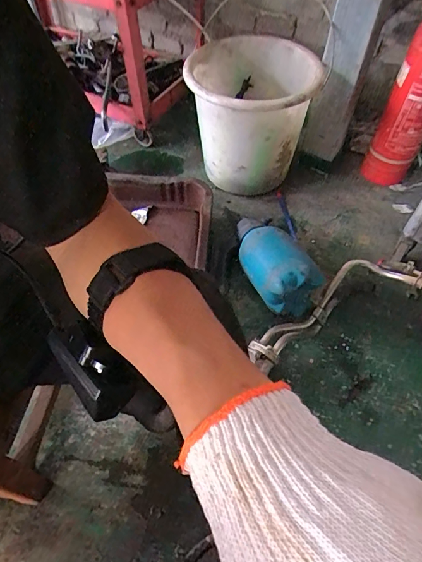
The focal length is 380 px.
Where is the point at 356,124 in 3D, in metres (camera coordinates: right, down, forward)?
(0.450, -0.483, 1.174)

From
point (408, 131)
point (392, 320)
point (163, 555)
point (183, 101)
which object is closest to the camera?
point (163, 555)

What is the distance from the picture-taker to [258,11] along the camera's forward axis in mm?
973

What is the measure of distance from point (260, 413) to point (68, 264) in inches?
7.03

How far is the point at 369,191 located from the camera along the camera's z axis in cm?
108.2

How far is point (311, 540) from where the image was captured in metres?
0.119

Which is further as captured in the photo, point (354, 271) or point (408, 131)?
point (408, 131)

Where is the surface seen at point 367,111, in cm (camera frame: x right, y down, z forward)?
(45.7, -49.6, 111.1)

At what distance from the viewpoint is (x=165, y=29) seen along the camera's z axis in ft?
3.927

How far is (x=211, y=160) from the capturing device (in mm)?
1009

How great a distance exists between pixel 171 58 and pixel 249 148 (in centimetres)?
57.0

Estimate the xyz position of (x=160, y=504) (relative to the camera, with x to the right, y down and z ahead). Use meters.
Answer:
(-0.085, 0.377, 0.642)

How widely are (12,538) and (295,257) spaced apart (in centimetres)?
69.0

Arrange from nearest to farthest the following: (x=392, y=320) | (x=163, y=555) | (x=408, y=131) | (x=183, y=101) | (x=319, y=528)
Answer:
(x=319, y=528) < (x=163, y=555) < (x=392, y=320) < (x=408, y=131) < (x=183, y=101)

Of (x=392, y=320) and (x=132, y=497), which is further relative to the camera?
(x=392, y=320)

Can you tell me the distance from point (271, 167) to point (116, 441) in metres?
0.722

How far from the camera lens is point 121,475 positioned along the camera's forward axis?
673mm

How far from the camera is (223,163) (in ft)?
3.184

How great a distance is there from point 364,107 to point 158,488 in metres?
1.103

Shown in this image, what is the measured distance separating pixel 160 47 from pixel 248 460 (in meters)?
1.370

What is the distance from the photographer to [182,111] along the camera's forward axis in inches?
46.45

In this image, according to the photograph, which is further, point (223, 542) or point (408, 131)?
point (408, 131)

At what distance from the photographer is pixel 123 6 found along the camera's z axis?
2.800 ft
